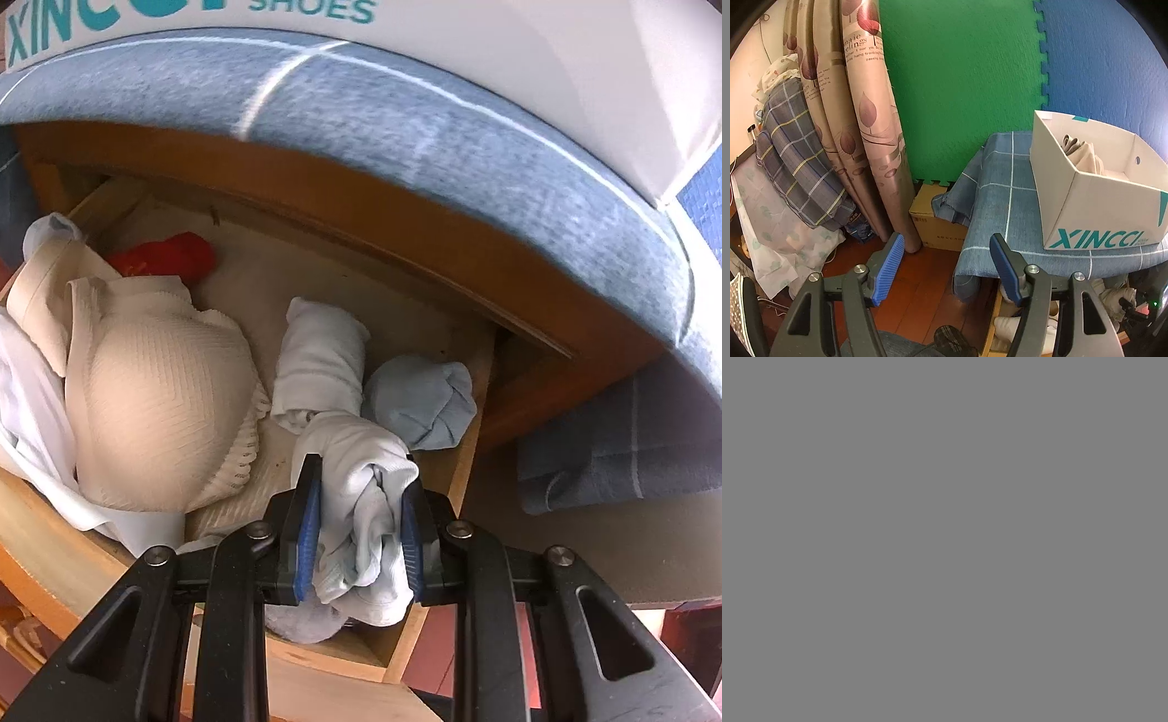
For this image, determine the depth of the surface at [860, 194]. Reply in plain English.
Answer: I'd estimate 625 mm.
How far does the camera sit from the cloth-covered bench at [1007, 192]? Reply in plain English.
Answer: 267 mm or so.
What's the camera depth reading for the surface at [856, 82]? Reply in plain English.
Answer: 316 mm, roughly.
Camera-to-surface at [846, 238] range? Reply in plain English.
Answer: I'd estimate 858 mm.
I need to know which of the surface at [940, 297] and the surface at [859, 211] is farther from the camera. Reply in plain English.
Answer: I'd go with the surface at [859, 211].
